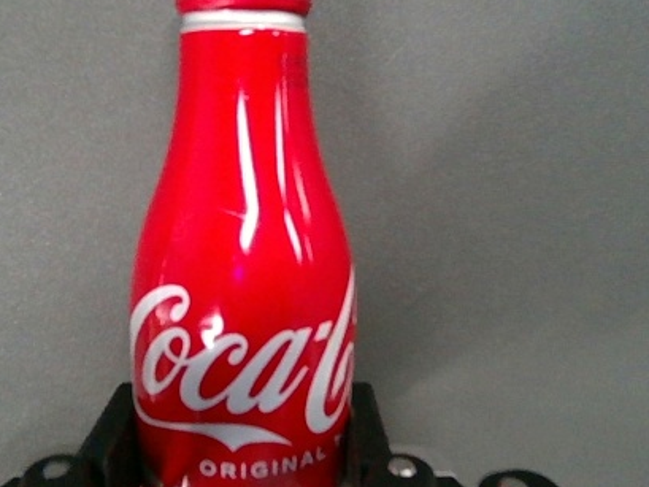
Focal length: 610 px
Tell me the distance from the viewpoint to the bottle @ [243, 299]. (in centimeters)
around 11.4 centimeters

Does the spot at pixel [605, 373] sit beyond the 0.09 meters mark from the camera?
yes

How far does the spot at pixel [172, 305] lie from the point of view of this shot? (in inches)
around 4.6 inches

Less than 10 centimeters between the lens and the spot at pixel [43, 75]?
no

